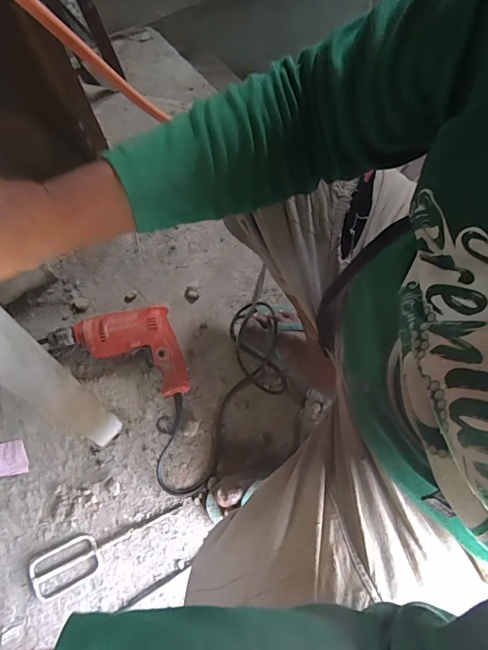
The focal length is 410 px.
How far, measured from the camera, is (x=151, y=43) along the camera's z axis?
161.6 centimetres

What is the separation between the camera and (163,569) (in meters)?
0.626

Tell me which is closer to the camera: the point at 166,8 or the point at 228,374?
the point at 228,374

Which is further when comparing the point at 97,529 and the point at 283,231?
the point at 97,529

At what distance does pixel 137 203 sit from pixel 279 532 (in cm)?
27.7

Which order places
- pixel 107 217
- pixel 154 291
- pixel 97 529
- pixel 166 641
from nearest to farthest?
pixel 166 641, pixel 107 217, pixel 97 529, pixel 154 291

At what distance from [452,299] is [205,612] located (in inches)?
9.19

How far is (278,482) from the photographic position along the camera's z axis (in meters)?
0.384

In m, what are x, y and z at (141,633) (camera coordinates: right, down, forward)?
(-0.052, 0.156, 0.204)

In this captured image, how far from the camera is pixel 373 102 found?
0.282 metres

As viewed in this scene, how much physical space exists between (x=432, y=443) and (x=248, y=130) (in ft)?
0.845

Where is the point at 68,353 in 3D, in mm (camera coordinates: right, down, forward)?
(-323, 52, 745)

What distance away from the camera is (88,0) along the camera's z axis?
40.32 inches

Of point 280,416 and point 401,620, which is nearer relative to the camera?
point 401,620

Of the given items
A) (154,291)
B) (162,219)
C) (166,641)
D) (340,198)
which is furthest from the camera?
(154,291)

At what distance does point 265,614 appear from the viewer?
23.7cm

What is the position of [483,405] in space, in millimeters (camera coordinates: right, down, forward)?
(120, 40, 203)

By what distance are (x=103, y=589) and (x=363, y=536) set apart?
18.96 inches

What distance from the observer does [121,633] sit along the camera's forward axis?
0.203 m

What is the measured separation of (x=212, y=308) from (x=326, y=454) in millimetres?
463

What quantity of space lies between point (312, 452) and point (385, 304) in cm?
15.8

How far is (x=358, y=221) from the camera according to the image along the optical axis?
18.22 inches

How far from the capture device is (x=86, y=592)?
610 millimetres
